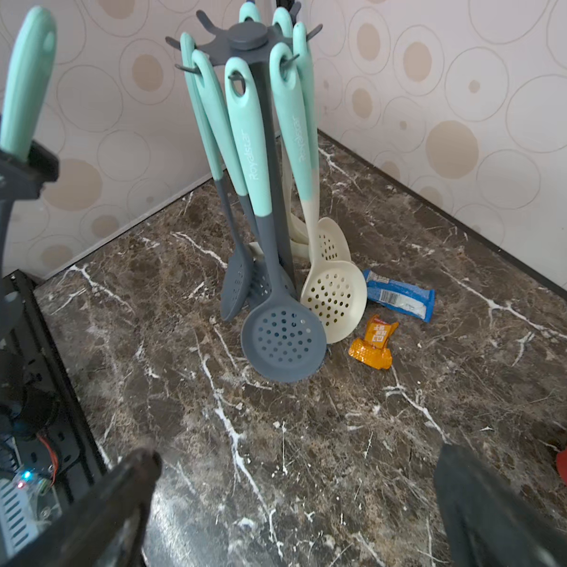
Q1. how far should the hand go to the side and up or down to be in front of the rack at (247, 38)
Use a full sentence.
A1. To line the gripper up with the rack at (247, 38), it should move 3.4 cm left and 12.7 cm up.

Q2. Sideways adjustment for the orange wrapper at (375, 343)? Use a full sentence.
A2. Seen from the wrist camera, the orange wrapper at (375, 343) is offset from the fingertips by 11.7 cm right.

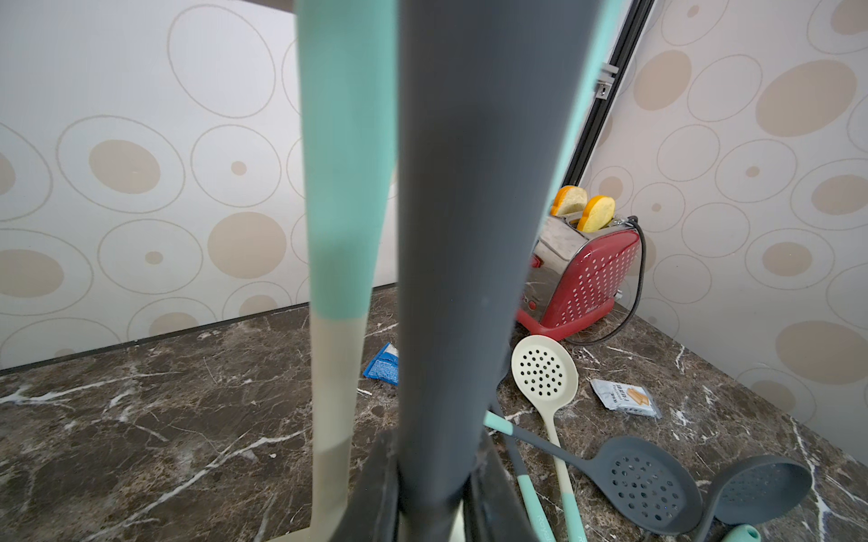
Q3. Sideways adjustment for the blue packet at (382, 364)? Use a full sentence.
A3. Seen from the wrist camera, the blue packet at (382, 364) is offset from the fingertips by 6.7 cm left.

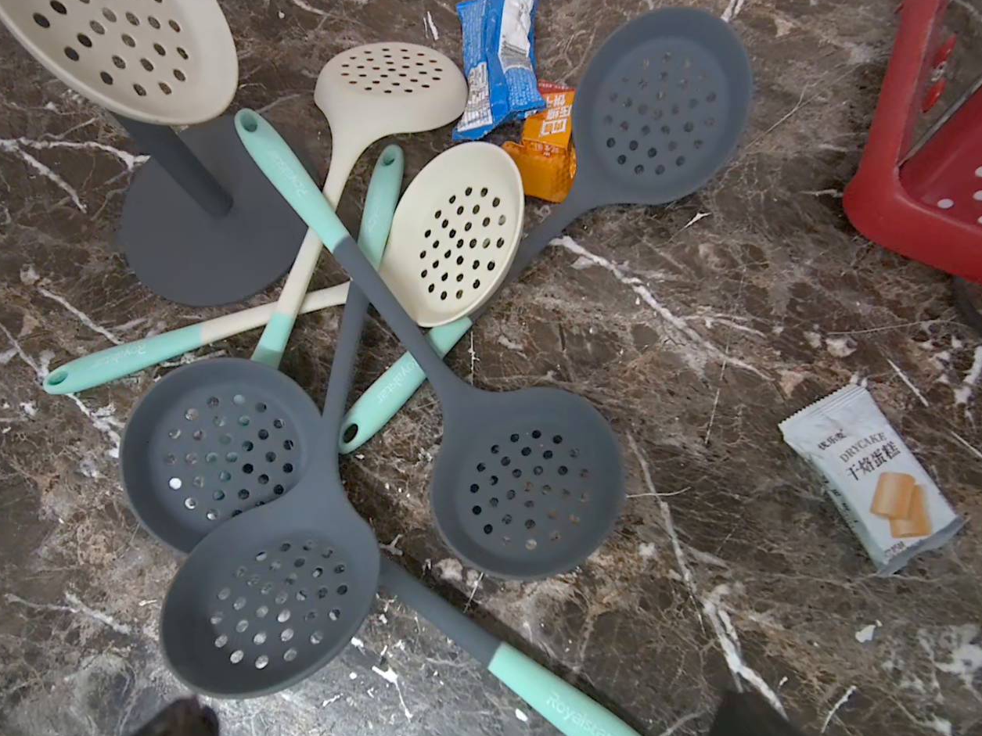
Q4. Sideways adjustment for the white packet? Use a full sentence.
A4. Seen from the wrist camera, the white packet is offset from the fingertips by 20.9 cm right.

